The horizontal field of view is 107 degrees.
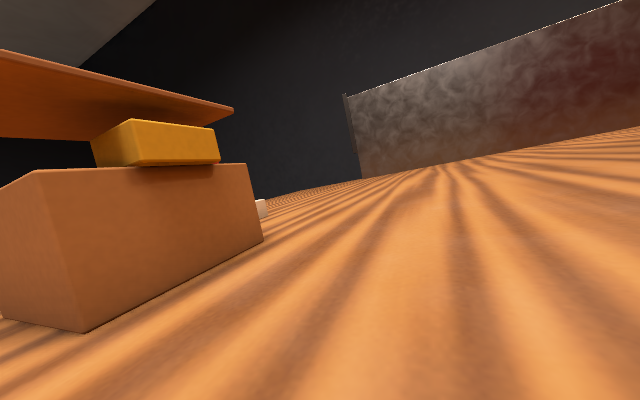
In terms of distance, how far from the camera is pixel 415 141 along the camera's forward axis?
117.8 centimetres

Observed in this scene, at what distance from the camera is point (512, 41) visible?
97.2cm

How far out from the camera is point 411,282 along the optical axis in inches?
3.88

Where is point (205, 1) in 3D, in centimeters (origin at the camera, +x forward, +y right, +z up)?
(290.7, -140.4, 243.4)

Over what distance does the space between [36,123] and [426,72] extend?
51.00 inches

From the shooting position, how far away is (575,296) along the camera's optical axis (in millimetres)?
71

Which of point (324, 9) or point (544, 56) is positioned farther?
point (324, 9)

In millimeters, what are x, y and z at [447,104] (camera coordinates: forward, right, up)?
(1098, 591, 442)

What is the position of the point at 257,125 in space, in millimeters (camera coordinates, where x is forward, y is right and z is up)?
(2896, -764, 910)

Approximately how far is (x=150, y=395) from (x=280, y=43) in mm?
3116

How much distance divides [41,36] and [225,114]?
5.559 m

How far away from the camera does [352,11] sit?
7.391 ft

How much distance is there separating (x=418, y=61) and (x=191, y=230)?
8.187 ft

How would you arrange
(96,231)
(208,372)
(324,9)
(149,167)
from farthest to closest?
(324,9)
(149,167)
(96,231)
(208,372)

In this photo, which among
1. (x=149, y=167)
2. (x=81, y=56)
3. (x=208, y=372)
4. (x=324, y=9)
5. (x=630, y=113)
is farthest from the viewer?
(x=81, y=56)

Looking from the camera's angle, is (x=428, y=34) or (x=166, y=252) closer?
(x=166, y=252)

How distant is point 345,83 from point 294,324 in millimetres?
2619

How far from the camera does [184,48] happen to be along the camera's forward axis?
3164 millimetres

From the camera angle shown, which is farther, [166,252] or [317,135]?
[317,135]

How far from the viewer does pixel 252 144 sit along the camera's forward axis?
2972mm

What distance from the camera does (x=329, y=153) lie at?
257.9 cm

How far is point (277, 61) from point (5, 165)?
13.798 ft

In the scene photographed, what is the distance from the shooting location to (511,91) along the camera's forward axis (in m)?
0.999
